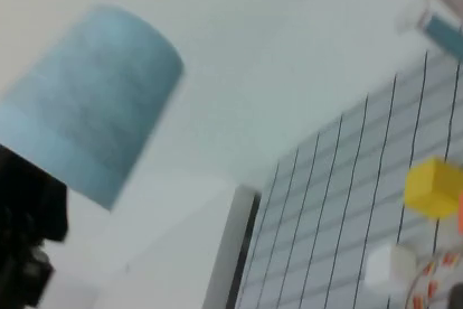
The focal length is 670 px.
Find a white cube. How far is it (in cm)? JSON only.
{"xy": [390, 268], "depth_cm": 51.6}
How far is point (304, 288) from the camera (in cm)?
65.6
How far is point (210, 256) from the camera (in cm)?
85.9
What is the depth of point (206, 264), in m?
0.863
